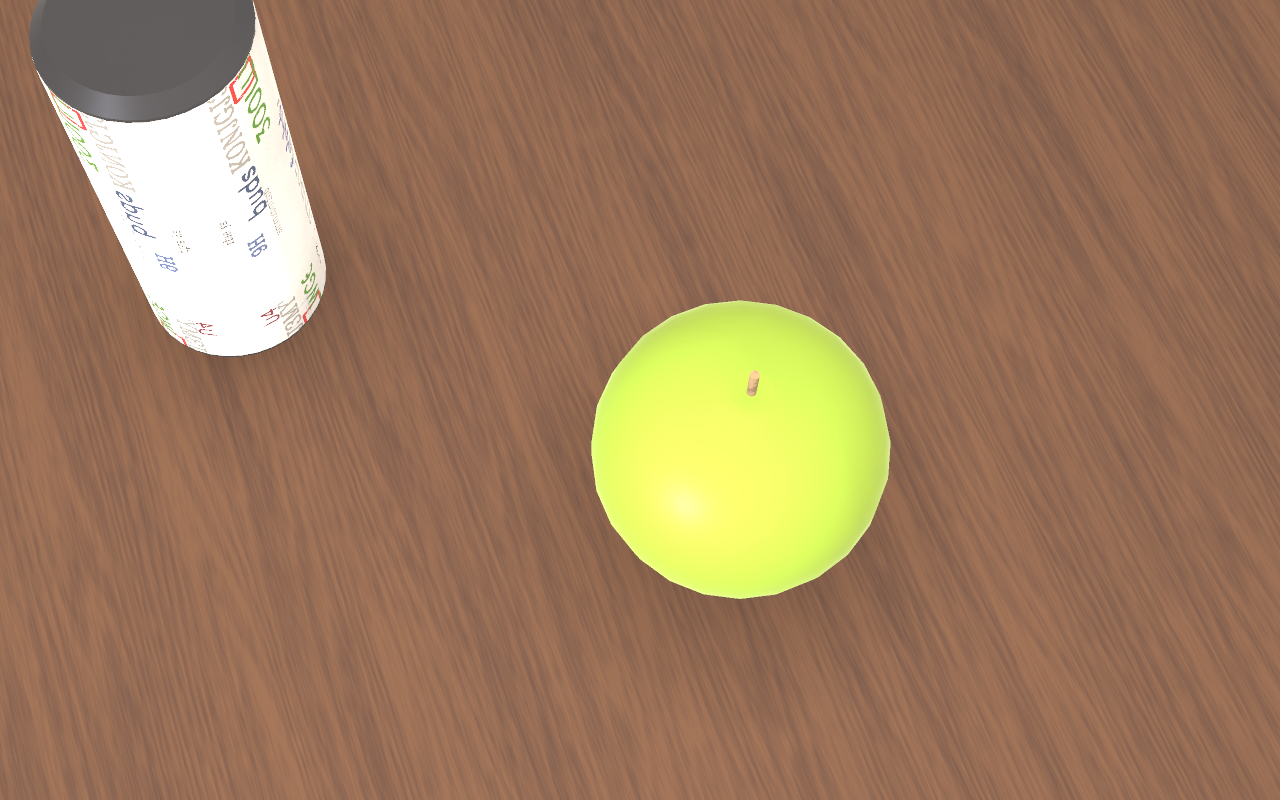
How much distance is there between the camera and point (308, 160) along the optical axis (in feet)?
1.84

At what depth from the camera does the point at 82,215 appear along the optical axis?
550 millimetres

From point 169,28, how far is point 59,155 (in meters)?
0.16

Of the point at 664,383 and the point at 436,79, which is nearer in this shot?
the point at 664,383

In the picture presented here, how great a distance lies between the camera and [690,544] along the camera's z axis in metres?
0.45

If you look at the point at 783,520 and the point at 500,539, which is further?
the point at 500,539

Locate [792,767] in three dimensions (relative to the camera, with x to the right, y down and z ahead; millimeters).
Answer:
(41, 100, 485)

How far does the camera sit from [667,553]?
460mm

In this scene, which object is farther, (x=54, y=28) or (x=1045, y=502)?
(x=1045, y=502)

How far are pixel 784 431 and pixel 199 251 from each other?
16.1 centimetres

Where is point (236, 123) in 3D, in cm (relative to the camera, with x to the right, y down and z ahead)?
(-9.8, -6.7, 43.1)

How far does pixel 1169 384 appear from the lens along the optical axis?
53.6 centimetres

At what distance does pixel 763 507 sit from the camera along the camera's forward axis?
0.45m

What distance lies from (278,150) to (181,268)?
4.5cm

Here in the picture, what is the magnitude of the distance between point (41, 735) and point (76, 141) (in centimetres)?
16.3

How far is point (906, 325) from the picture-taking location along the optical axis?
541mm

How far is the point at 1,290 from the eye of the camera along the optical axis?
0.54 meters
